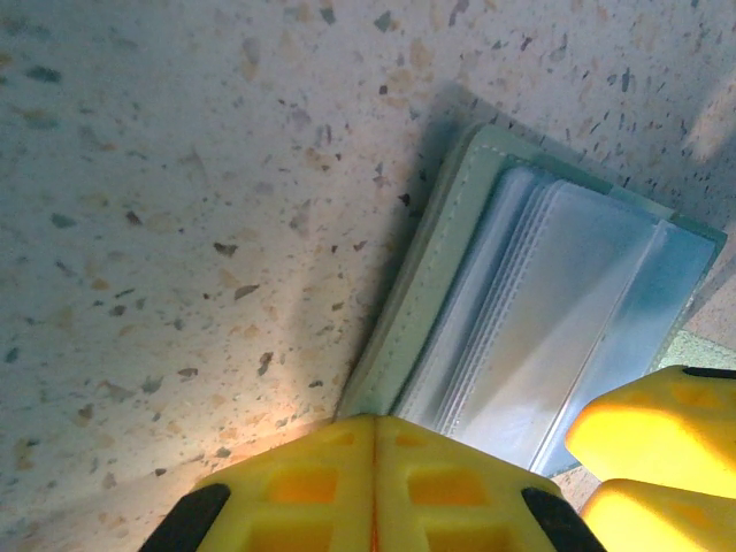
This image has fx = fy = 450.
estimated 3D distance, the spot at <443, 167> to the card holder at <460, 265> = 2 centimeters
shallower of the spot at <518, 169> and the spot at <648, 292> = the spot at <518, 169>
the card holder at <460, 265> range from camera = 8 centimeters
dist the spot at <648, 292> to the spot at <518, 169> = 9 centimeters
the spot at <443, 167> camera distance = 8 centimeters
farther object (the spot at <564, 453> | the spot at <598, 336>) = the spot at <564, 453>
